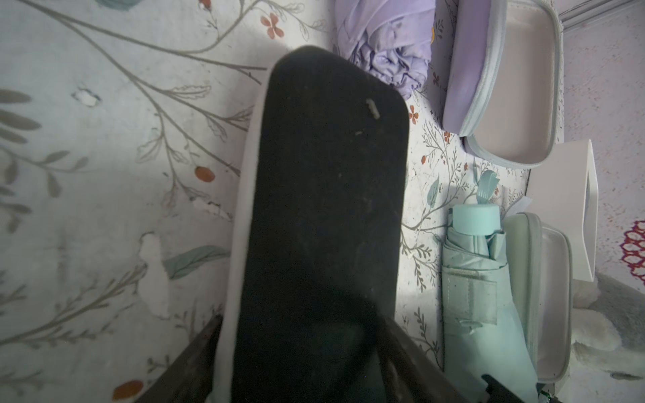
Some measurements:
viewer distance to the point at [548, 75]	236 millimetres
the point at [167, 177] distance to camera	85 millimetres
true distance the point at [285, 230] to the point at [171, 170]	49 millimetres
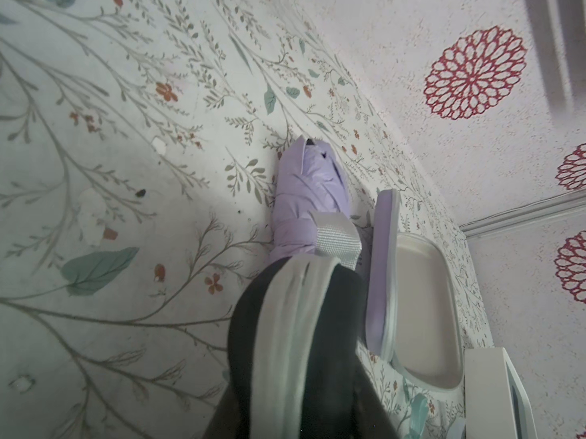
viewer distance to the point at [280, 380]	66 millimetres
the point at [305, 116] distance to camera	295 millimetres
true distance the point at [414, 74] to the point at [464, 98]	119 millimetres
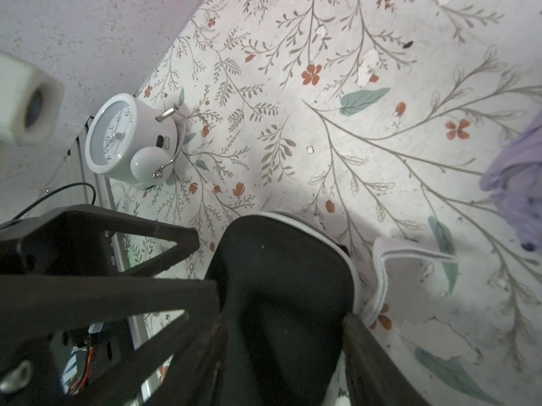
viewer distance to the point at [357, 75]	159 millimetres
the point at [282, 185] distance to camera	172 millimetres
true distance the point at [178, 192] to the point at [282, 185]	121 millimetres
